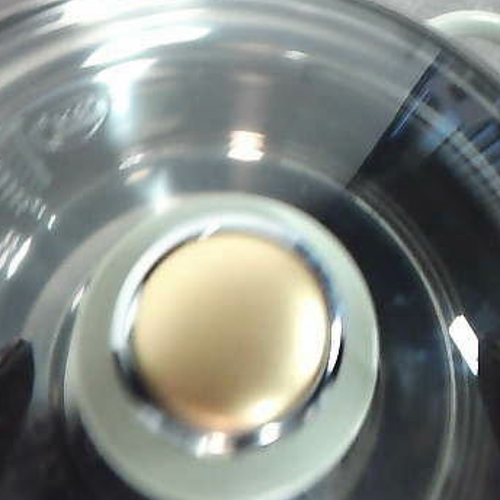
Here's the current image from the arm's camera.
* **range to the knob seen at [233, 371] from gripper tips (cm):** 0.9
